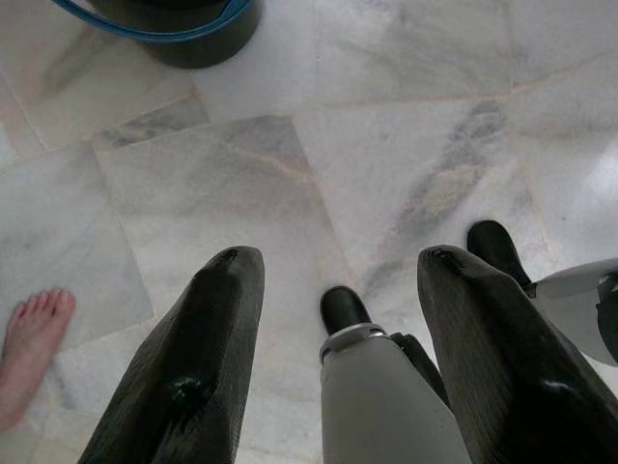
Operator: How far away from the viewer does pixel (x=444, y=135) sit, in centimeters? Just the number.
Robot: 65.5
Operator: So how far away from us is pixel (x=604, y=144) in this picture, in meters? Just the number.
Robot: 0.663
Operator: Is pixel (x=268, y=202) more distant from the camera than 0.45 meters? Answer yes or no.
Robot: Yes
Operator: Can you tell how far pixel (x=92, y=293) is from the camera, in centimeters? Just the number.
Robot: 65.4
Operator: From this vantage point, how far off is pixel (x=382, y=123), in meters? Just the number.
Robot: 0.655
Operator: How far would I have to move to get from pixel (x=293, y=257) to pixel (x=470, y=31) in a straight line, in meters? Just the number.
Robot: 0.486
